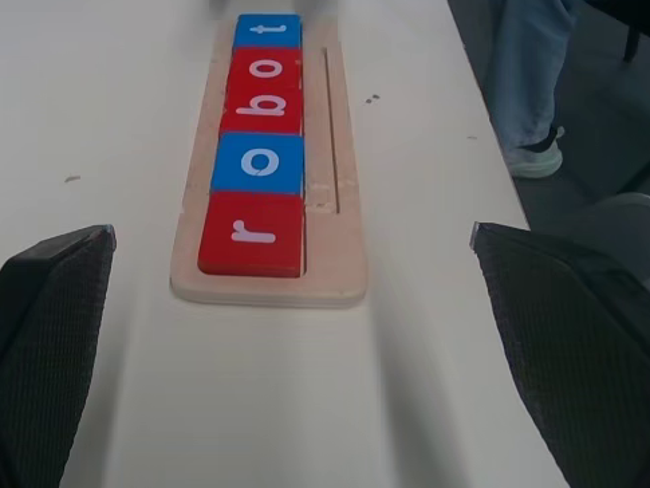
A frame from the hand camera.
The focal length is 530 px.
Can I get the width of the separate blue tile at (253, 161)?
Options: 2.4 inches | 1.2 inches | 4.8 inches
1.2 inches
Can you see whether the separate blue tile at (253, 161) or the pale wooden tray is farther from the camera?
Options: the pale wooden tray | the separate blue tile
the separate blue tile
Roughly how far is the pale wooden tray at (334, 282) from the separate blue tile at (253, 161) in the actual scene?
Options: 4.5 inches | 2.1 inches
2.1 inches
